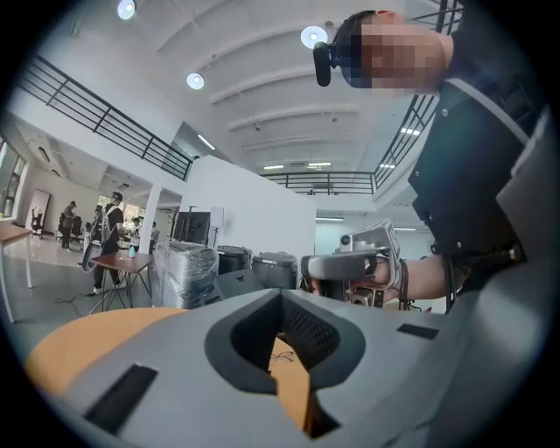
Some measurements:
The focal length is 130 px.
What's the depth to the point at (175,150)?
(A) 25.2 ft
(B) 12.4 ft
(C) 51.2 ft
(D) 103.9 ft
B

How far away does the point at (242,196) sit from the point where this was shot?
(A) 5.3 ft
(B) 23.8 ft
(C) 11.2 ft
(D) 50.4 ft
C

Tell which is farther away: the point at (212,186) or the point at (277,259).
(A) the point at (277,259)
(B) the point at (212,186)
B

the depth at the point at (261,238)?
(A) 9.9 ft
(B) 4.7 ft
A

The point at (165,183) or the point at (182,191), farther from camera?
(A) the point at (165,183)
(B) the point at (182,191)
B

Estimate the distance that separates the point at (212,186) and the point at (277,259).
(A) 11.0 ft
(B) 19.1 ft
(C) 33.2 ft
A

